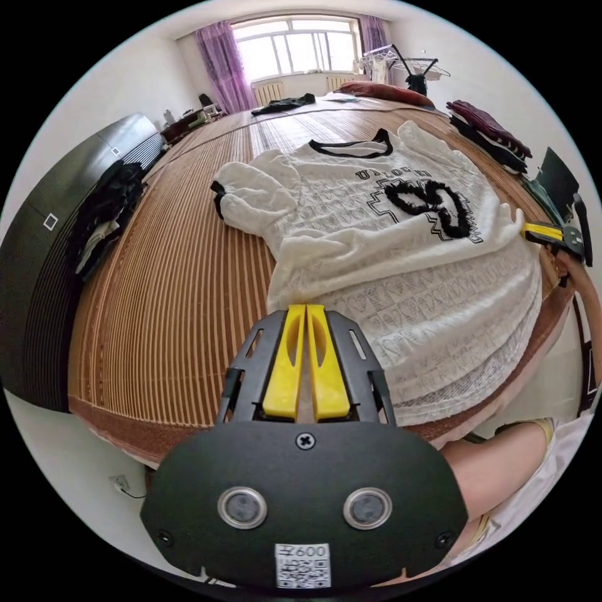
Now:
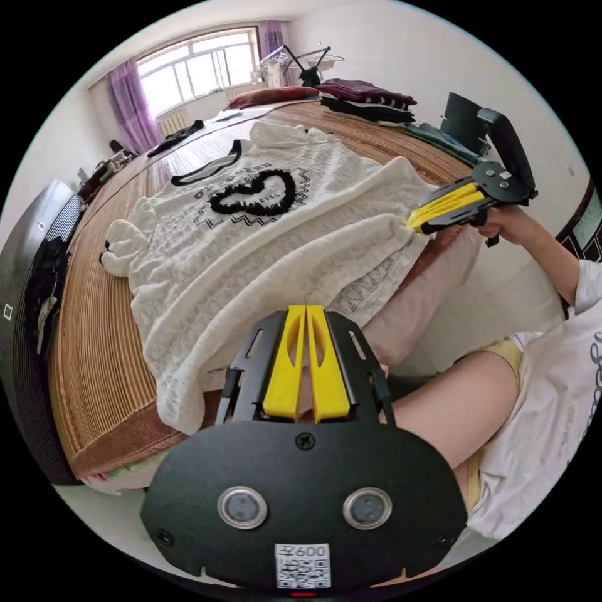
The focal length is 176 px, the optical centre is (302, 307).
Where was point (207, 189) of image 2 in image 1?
[374, 172]
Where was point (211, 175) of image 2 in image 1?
[366, 158]
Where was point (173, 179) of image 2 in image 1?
[311, 142]
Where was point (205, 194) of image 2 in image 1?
[373, 178]
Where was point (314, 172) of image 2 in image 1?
[474, 204]
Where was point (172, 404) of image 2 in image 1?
hidden
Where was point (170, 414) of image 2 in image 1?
hidden
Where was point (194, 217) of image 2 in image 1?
[366, 199]
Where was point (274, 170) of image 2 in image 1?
[441, 185]
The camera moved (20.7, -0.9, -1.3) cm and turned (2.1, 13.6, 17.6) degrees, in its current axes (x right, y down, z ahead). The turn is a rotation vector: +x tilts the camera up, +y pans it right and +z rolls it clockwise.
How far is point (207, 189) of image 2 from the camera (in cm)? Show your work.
Same point in image 1: (374, 172)
Lens distortion: too large to triangulate
Estimated depth ≈ 32.4 cm
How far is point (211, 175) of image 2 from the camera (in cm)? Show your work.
Same point in image 1: (366, 158)
Lens distortion: too large to triangulate
Estimated depth ≈ 35.1 cm
